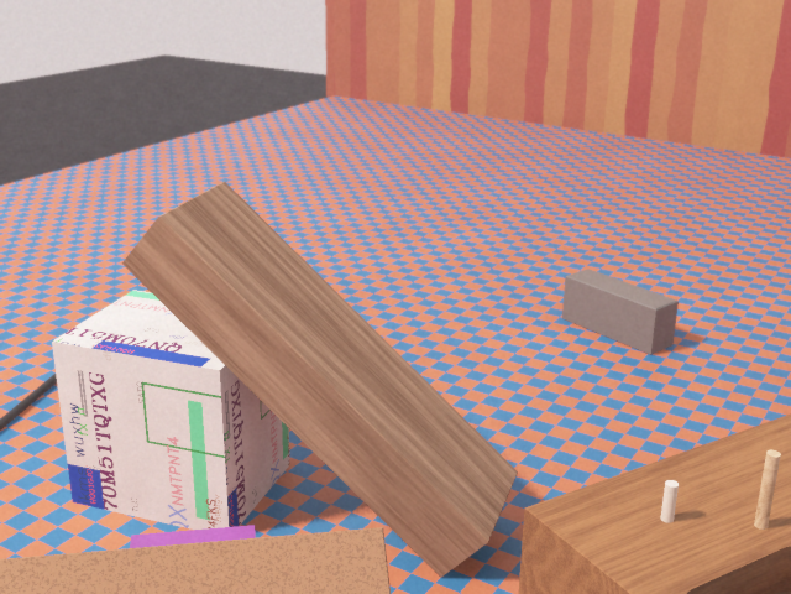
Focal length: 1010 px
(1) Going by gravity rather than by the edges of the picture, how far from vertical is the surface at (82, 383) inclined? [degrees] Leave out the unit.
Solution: 0
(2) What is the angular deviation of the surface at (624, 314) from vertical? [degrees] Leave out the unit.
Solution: 0
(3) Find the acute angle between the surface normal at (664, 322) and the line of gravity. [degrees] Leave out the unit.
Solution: 90
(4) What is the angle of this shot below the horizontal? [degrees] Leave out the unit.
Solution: 22
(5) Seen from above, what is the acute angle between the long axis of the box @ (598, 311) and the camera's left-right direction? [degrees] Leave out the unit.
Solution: 50
